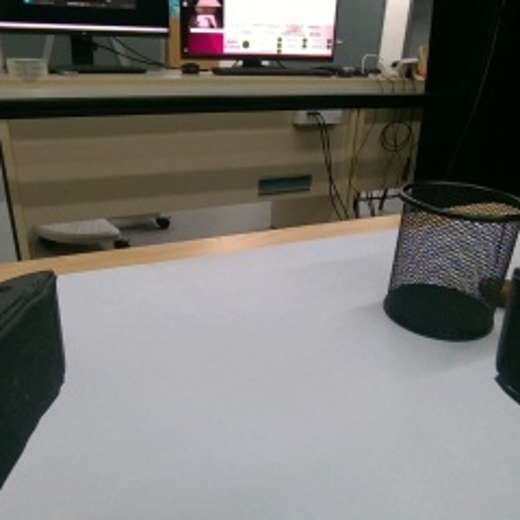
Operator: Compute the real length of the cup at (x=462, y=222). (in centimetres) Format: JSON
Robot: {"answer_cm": 12.5}
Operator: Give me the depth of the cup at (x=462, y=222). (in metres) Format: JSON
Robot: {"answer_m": 0.306}
